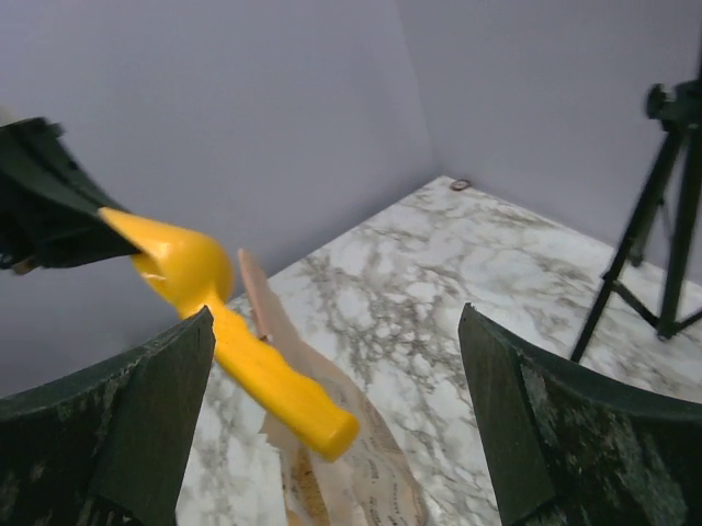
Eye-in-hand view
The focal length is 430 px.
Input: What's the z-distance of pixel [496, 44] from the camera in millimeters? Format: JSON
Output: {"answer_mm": 643}
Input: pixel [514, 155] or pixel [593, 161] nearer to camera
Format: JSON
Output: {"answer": "pixel [593, 161]"}
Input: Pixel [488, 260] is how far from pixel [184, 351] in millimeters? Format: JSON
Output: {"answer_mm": 645}
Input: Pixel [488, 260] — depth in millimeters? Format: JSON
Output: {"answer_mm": 708}
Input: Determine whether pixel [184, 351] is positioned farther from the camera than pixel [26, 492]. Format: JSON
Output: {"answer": true}
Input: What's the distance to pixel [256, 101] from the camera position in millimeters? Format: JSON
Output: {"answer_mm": 750}
